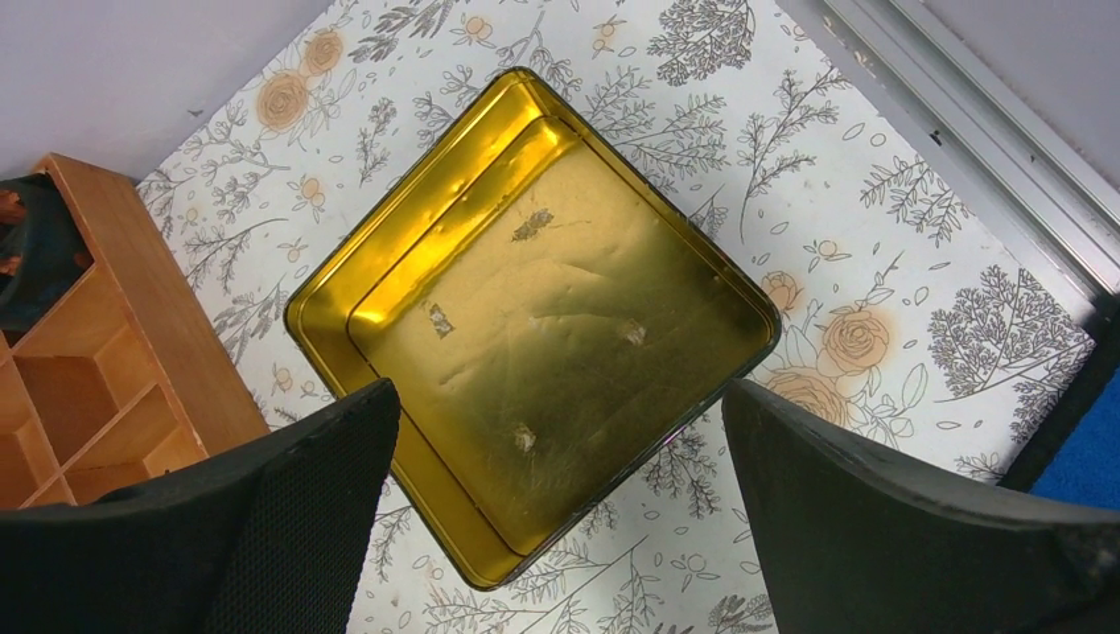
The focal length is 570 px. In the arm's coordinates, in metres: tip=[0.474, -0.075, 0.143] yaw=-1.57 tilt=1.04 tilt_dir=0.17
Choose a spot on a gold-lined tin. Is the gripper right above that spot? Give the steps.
Gold-lined tin: pixel (526, 291)
Spot straight below the gripper: (641, 397)
Error right in the picture ≈ -0.059 m
Error up in the picture ≈ 0.055 m
Picture right, in the arm's axes = (cos(yaw), sin(yaw)) = (cos(-1.57), sin(-1.57)) = (0.001, -1.000)
Picture up, in the arm's axes = (-sin(yaw), cos(yaw)) = (1.000, 0.001)
Move = error right × picture right + error up × picture up = -0.059 × (0.001, -1.000) + 0.055 × (1.000, 0.001) = (0.055, 0.059) m
New position = tip + move = (0.474, -0.075) + (0.055, 0.059) = (0.529, -0.016) m
Distance to move = √(0.055² + 0.059²) = 0.081 m
Lined up (within 0.02 m)? 0.081 ≥ 0.02, so no
